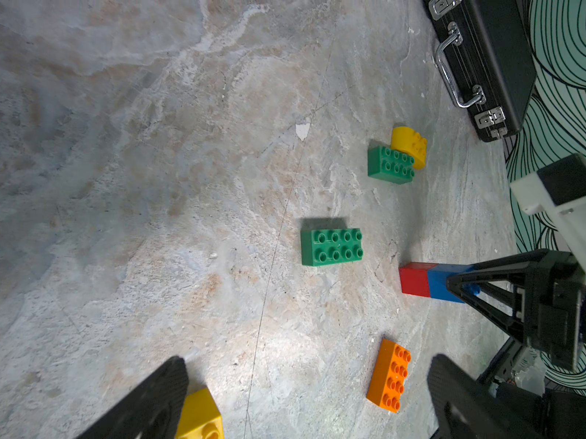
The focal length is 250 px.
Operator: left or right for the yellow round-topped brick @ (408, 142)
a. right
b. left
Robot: a
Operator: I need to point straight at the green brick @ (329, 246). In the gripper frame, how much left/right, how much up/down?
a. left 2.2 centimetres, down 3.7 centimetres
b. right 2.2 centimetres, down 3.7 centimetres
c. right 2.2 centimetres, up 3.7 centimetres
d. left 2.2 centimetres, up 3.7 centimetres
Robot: b
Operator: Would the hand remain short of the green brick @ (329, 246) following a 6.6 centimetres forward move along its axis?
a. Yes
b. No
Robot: a
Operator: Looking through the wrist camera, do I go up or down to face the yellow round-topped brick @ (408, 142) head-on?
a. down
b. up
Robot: b
